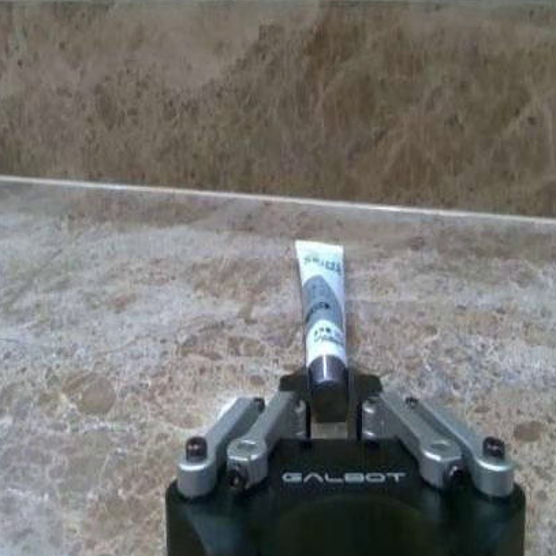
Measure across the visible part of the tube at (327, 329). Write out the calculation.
Physical size ≈ 2.2 cm
Edges: (304, 332), (345, 328)
Apparent size = √((345 - 304)² + (332 - 328)²) = 41 px
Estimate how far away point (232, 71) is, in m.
0.349
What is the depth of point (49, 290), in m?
0.304
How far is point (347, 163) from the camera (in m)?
0.356
